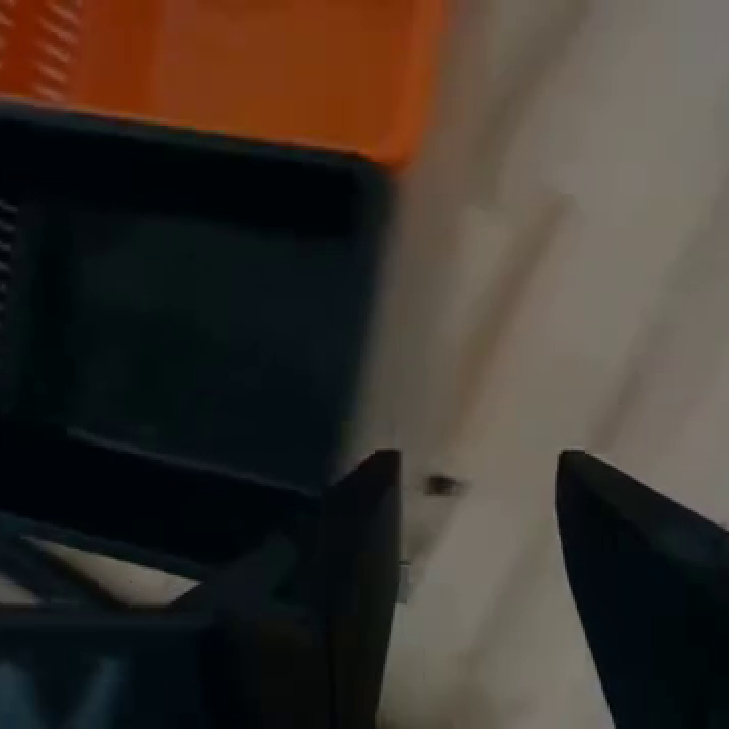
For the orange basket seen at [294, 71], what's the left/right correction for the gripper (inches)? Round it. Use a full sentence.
The arm's lateral step to align the jaws with the orange basket seen at [294, 71] is 4 inches left.
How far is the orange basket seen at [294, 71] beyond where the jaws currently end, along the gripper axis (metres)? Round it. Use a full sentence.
The forward offset of the orange basket seen at [294, 71] from the gripper's fingertips along the gripper's axis is 0.33 metres.
